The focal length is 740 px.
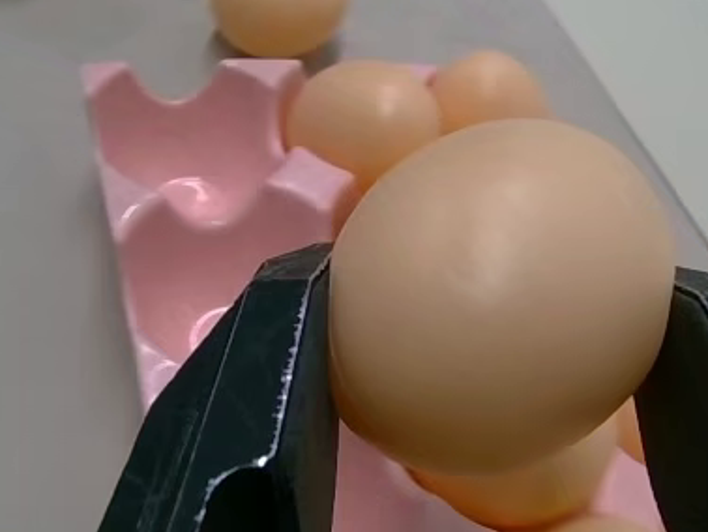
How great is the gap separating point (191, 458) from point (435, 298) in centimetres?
2.9

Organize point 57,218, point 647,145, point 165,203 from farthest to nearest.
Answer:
point 647,145, point 57,218, point 165,203

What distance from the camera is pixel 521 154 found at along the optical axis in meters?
0.083

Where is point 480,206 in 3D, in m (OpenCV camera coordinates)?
(0.014, -0.006, 0.079)

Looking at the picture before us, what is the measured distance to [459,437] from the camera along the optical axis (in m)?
0.079

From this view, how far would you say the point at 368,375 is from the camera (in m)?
0.081

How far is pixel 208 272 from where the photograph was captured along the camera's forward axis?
0.566 feet

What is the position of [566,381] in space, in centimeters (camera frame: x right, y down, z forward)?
(2.2, 1.2, 7.7)

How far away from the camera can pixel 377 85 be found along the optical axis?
0.193m

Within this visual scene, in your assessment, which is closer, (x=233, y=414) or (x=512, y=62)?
(x=233, y=414)

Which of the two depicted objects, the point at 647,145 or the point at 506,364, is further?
the point at 647,145

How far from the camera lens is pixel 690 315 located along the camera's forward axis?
7.7 cm

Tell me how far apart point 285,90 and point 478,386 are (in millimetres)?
143

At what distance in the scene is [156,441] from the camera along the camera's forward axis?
0.066m

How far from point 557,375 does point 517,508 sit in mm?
73

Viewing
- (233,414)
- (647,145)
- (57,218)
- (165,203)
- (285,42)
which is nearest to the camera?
(233,414)

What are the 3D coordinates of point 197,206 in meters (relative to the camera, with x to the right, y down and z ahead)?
(-0.038, -0.015, 0.186)

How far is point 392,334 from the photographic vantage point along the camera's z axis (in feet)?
0.260

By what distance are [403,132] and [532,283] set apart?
11.7 centimetres

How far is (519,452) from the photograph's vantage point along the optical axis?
0.080 m

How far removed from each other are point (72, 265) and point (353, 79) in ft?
0.277

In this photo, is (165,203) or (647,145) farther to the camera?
(647,145)
